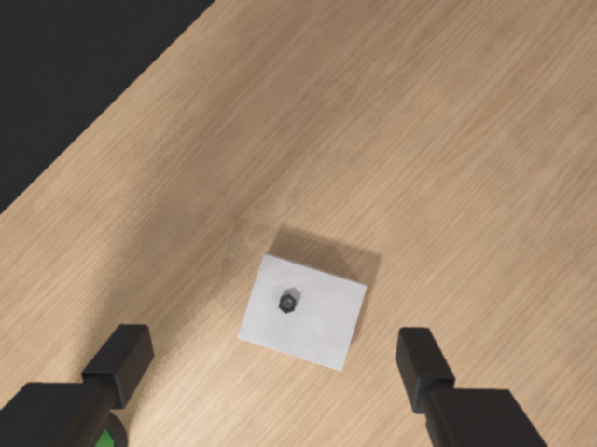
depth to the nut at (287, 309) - 15.3 inches
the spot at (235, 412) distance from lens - 16.9 inches
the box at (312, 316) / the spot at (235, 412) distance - 6.6 inches
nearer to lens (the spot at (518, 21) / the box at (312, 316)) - the box at (312, 316)
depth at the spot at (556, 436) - 16.9 inches
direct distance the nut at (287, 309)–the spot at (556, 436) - 15.3 inches
